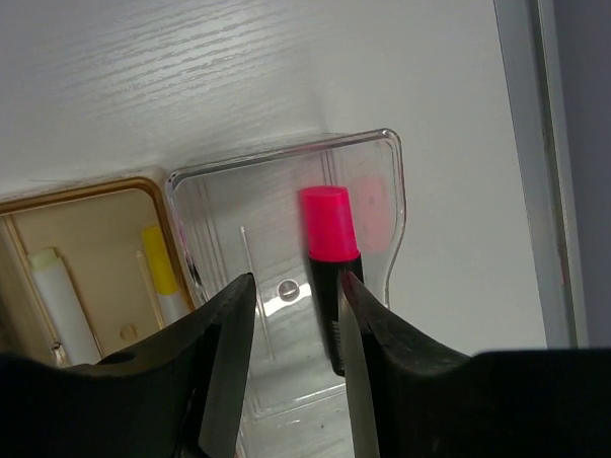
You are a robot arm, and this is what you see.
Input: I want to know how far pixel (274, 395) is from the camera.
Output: 22.8 centimetres.
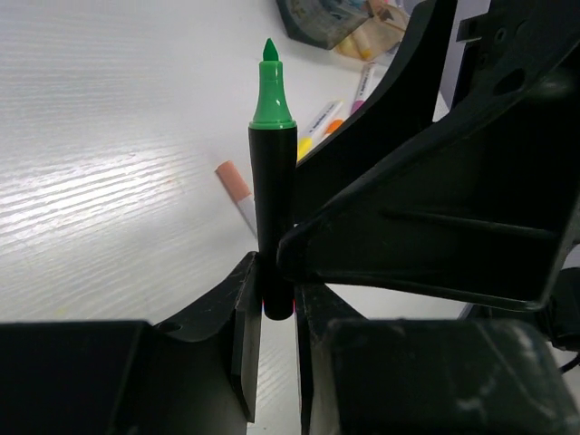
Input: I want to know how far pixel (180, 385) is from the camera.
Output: 4.2 centimetres.
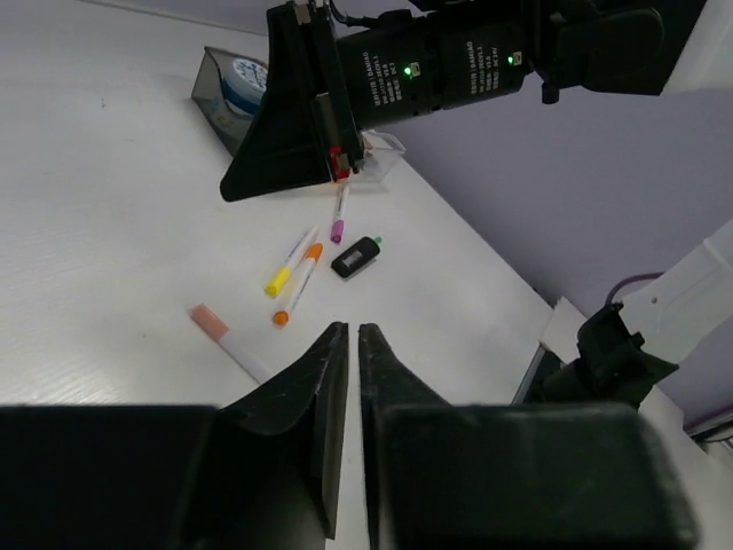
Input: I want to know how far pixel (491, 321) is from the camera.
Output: 59.7 centimetres.
